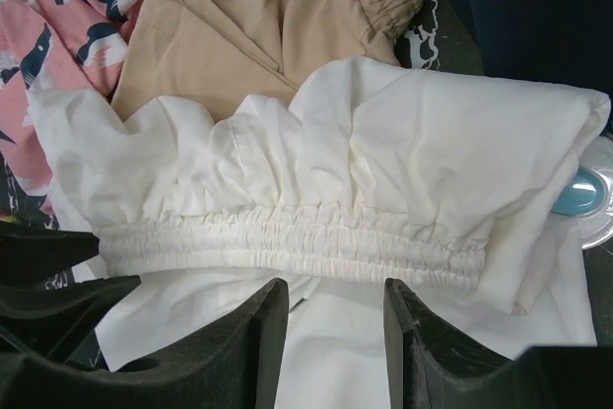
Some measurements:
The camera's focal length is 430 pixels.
<question>How far ahead of your fingertips is the pink patterned garment at <49, 37>, counting only the way the gripper faces in inches?</question>
<answer>Counting only the direction the gripper points, the pink patterned garment at <49, 37> is ahead of the jaw tips by 12.1 inches.</answer>
<question>What lateral offset separates the white fabric at <397, 178> from the gripper's fingertips in inches?</question>
<answer>The TCP must translate sideways to align with the white fabric at <397, 178>, by 1.1 inches right.</answer>
<question>In the approach direction, what's the distance between the fingertips and the white fabric at <397, 178> in inches?</question>
<answer>The gripper's remaining advance to be level with the white fabric at <397, 178> is 3.0 inches.</answer>
<question>Is the pink patterned garment at <49, 37> to the gripper's left or to its right?</question>
<answer>Relative to my fingers, the pink patterned garment at <49, 37> is on my left.</answer>
